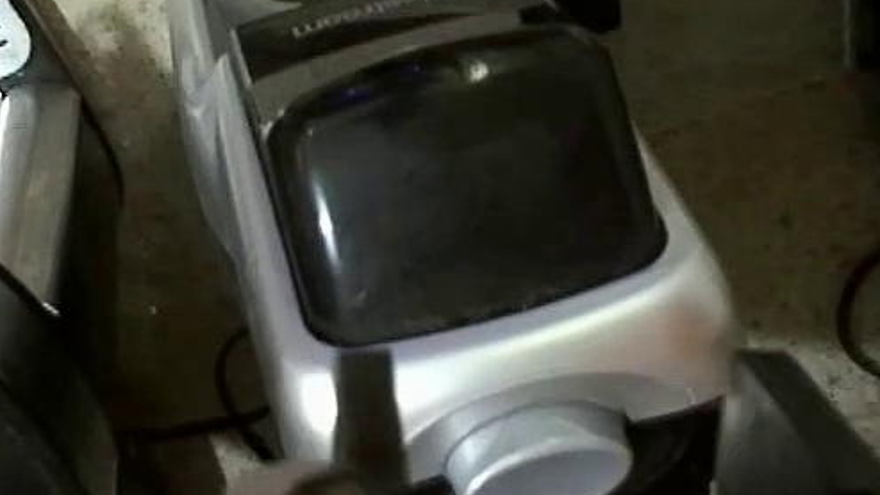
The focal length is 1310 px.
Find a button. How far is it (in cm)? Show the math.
Pixel: (538, 463)
Opposite edges: (452, 486), (624, 441)
Apparent size = sqrt((624 - 452)^2 + (486 - 441)^2) = 178 px
Actual size: about 3.8 cm
Distance = focal length * actual size / apparent size = 1310 * 3.8 / 178 = 28.0 cm
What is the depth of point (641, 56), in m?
0.70
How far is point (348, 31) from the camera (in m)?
0.34
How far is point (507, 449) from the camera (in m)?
0.28
